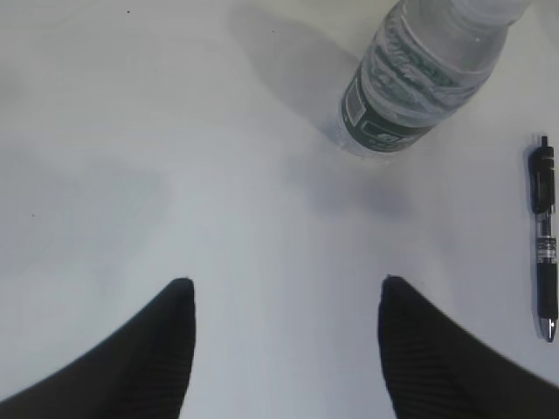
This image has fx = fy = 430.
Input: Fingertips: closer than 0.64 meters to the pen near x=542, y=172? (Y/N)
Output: Y
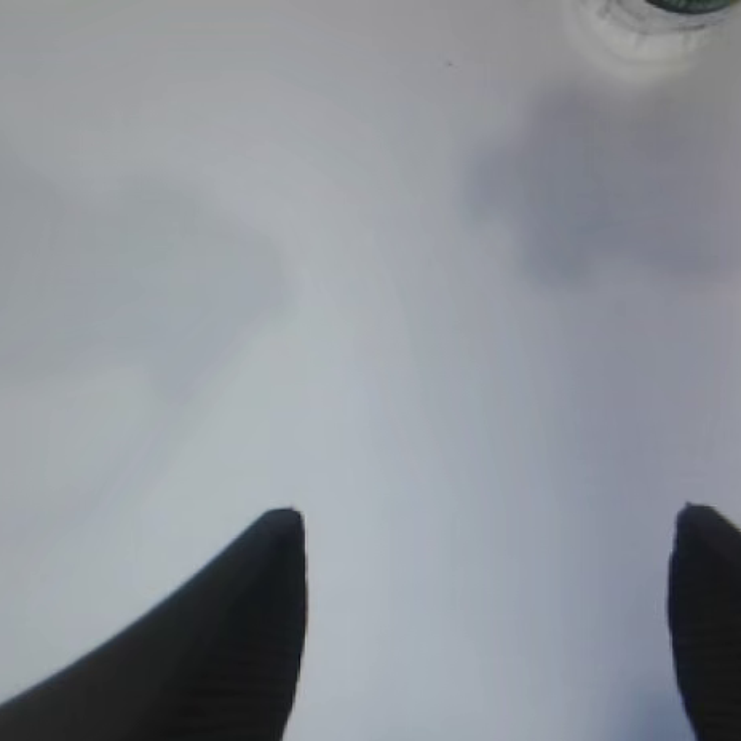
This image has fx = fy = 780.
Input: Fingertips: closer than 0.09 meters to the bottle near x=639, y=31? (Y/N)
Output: N
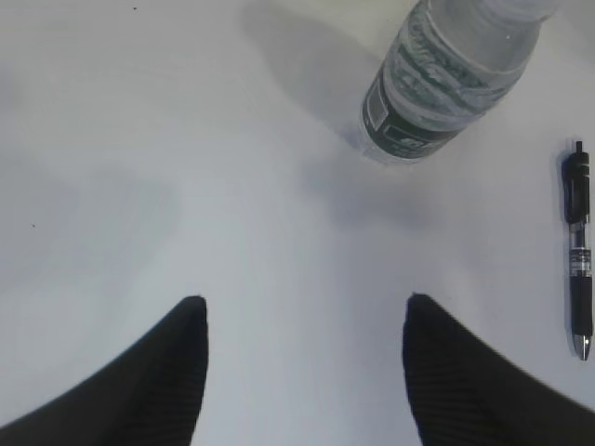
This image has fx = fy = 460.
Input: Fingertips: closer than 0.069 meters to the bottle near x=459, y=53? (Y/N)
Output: N
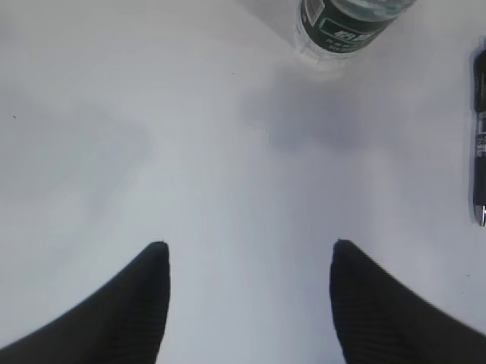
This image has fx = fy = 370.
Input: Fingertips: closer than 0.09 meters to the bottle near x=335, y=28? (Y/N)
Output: N
